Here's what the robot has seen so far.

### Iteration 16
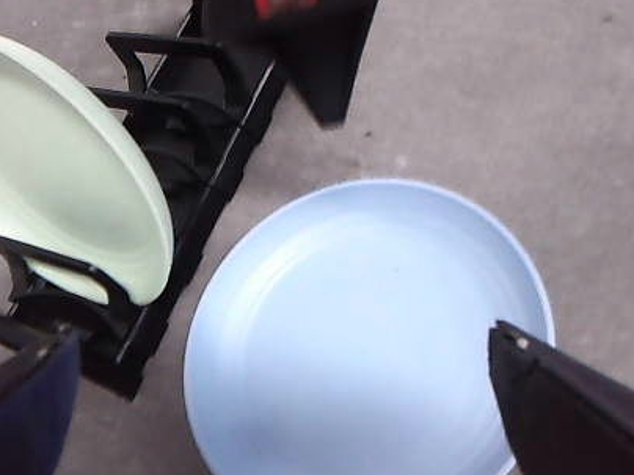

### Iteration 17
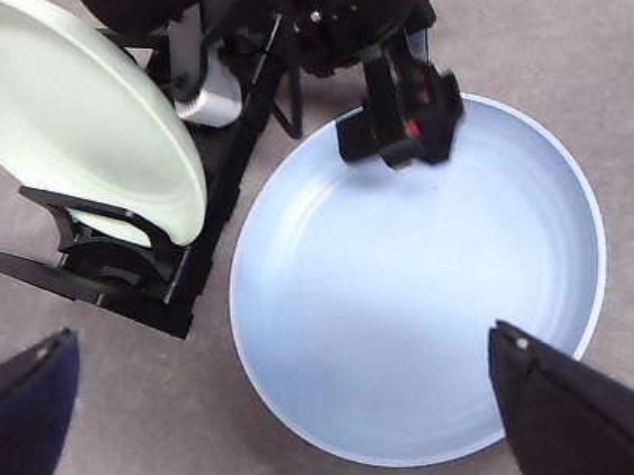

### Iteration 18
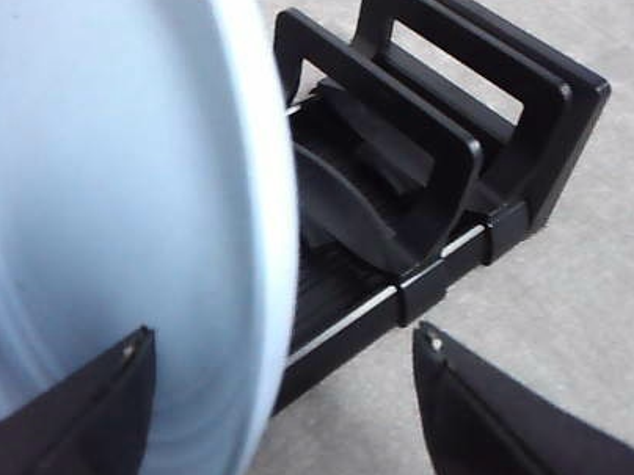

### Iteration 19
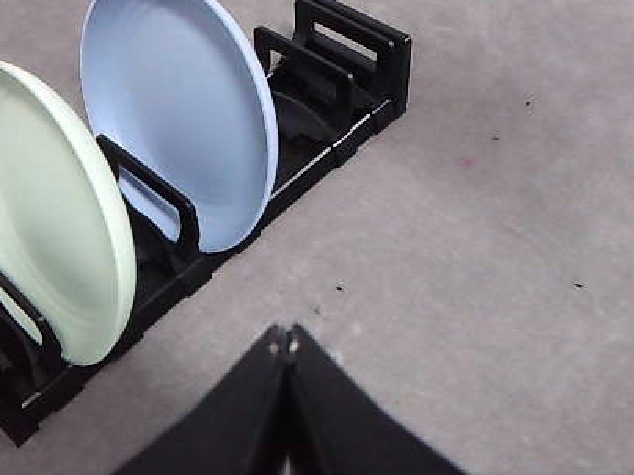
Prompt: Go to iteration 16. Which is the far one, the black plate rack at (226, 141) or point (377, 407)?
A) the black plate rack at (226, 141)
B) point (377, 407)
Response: A) the black plate rack at (226, 141)

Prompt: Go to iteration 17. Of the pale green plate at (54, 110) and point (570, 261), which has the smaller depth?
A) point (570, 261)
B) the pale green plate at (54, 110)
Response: A) point (570, 261)


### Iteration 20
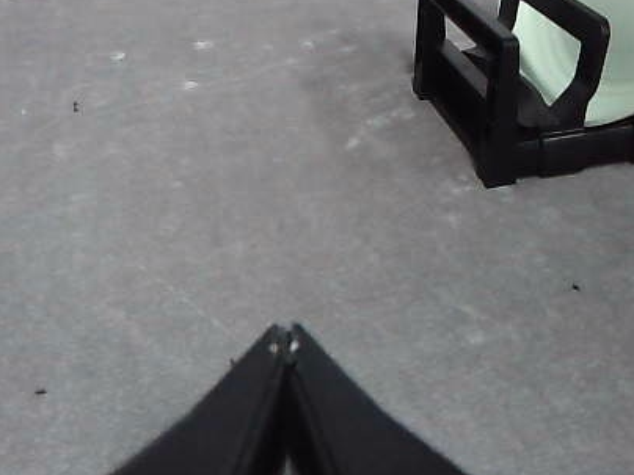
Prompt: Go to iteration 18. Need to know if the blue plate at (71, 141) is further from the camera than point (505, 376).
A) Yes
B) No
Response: A) Yes

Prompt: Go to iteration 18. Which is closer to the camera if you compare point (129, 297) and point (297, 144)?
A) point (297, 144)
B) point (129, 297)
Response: B) point (129, 297)

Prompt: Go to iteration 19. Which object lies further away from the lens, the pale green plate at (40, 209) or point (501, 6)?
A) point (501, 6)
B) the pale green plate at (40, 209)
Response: A) point (501, 6)

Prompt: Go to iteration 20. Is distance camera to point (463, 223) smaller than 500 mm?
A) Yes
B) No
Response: A) Yes

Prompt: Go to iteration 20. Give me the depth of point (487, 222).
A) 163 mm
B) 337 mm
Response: B) 337 mm

